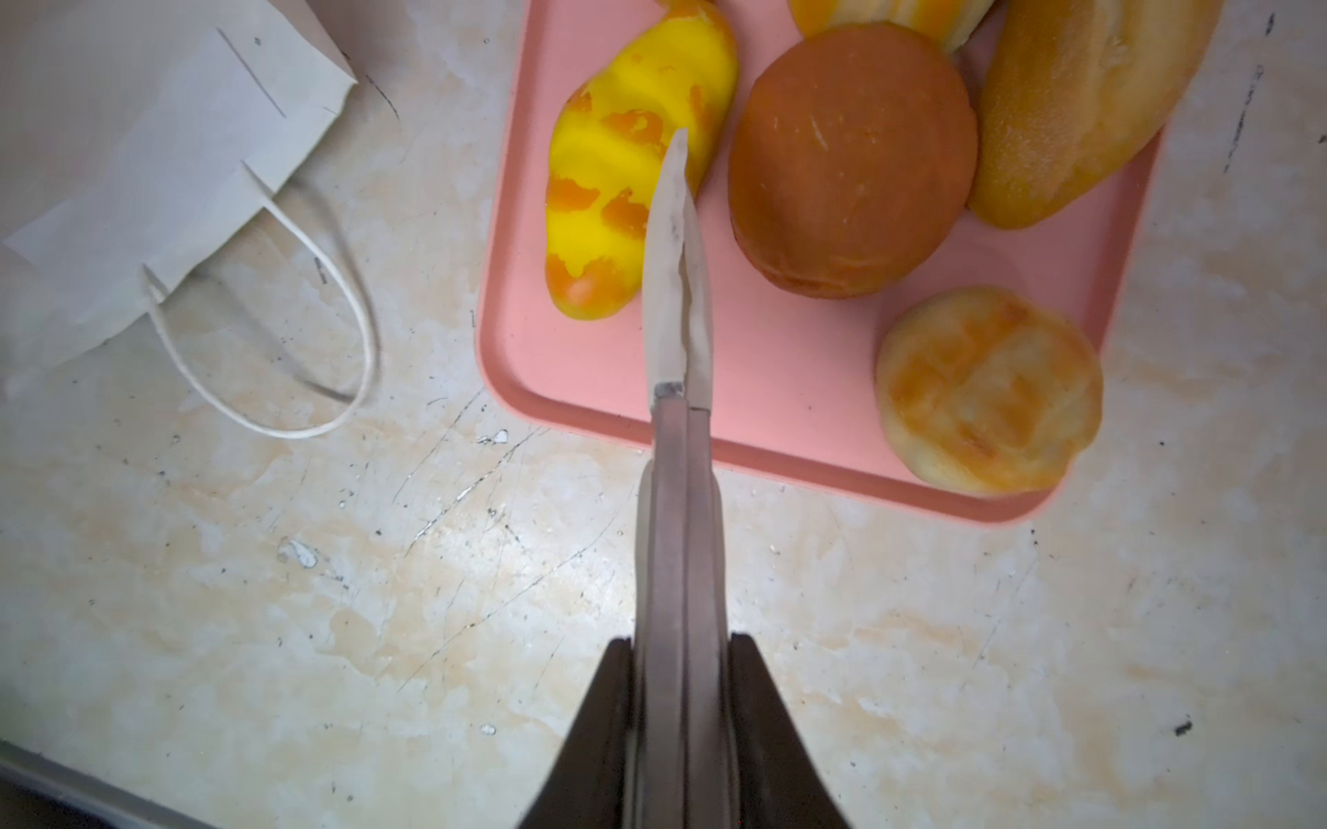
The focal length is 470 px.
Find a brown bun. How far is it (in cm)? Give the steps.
Pixel: (850, 157)
Endpoints: (738, 123), (966, 199)
Size in the image = √((966 − 738)² + (199 − 123)²) = 240 px
True size ≈ 8.8 cm
Depth = focal length × true size ÷ size in the image = 470 × 8.8 ÷ 240 = 17.2 cm
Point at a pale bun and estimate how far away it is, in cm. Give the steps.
Pixel: (987, 401)
Endpoints: (989, 287), (989, 496)
Size in the image = 496 − 287 = 209 px
True size ≈ 7.5 cm
Depth = focal length × true size ÷ size in the image = 470 × 7.5 ÷ 209 = 16.9 cm
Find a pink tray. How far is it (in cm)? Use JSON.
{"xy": [775, 401], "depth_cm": 21.6}
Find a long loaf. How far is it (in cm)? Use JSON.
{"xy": [1077, 108], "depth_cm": 16.2}
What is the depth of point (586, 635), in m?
0.232
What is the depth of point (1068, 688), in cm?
22.2
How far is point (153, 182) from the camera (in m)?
0.224
